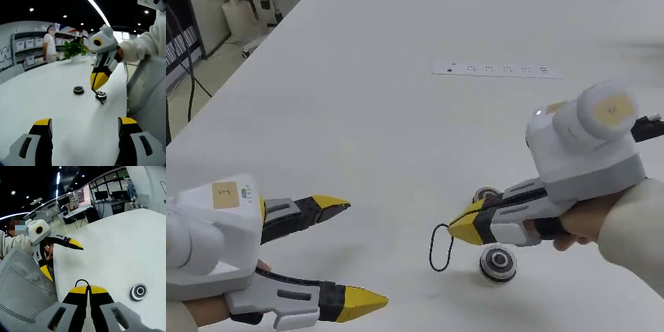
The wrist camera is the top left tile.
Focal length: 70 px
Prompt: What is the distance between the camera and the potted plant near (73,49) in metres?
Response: About 0.835 metres

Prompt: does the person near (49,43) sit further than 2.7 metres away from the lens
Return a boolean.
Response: False

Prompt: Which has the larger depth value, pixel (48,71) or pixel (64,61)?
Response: Pixel (64,61)

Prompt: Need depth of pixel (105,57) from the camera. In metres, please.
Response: About 0.215 metres

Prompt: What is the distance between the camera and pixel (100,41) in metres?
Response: About 0.180 metres

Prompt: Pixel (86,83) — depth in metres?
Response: About 0.380 metres

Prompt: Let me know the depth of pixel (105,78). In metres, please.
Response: About 0.179 metres

